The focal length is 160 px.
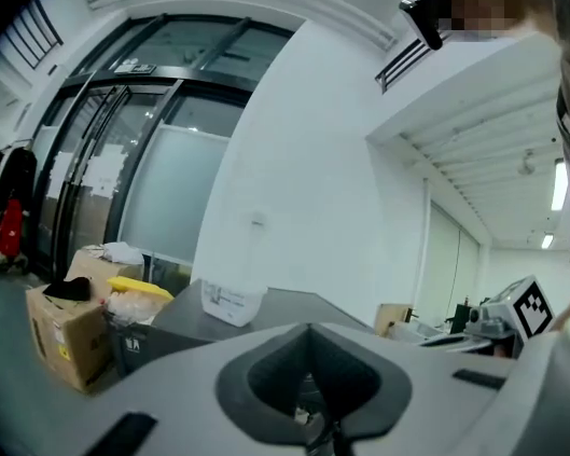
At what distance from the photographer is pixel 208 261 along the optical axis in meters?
1.061

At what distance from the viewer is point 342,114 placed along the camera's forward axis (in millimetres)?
1452

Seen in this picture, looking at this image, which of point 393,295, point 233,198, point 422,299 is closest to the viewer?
point 233,198

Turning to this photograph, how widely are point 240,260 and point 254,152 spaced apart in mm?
813

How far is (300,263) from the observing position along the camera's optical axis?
1.220m

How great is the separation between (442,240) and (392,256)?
5.102 ft

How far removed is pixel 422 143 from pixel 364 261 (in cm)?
167.4

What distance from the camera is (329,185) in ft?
4.394

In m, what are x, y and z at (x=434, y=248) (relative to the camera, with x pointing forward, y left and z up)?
(1.892, -2.307, -0.270)

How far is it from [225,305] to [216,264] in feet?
2.673

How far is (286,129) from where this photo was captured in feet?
4.232

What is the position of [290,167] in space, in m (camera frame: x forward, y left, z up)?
(1.270, -0.037, 0.481)

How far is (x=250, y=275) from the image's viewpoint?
3.698 ft

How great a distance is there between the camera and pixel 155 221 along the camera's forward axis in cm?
130.0

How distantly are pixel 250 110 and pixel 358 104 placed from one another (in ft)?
4.024

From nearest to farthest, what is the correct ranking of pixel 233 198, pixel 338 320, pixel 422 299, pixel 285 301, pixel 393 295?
pixel 338 320, pixel 285 301, pixel 233 198, pixel 393 295, pixel 422 299

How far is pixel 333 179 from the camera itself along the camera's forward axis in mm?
1355

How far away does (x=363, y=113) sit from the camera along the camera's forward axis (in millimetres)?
1538

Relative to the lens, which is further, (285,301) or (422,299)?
(422,299)

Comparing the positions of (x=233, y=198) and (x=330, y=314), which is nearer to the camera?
(x=330, y=314)

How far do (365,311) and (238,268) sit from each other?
1.243m

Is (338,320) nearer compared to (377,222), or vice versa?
(338,320)

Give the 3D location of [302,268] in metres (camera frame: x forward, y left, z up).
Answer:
(1.222, -0.130, -0.317)
